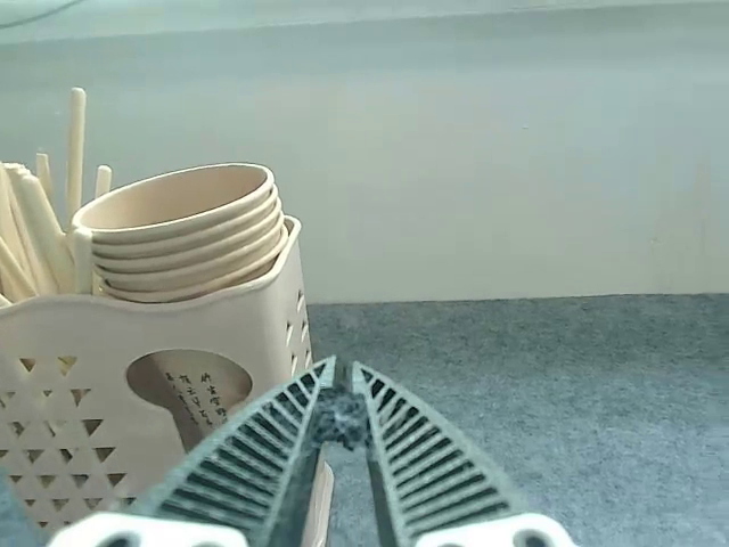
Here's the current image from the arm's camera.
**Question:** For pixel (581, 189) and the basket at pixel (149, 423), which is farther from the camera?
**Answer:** pixel (581, 189)

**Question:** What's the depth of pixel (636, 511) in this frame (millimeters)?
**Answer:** 269mm

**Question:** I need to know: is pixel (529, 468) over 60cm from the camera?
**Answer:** no

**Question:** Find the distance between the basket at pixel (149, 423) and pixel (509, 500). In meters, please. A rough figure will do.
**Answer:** 0.17m

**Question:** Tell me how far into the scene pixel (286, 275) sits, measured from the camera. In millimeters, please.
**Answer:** 200mm

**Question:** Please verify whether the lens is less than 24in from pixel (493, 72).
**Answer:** yes

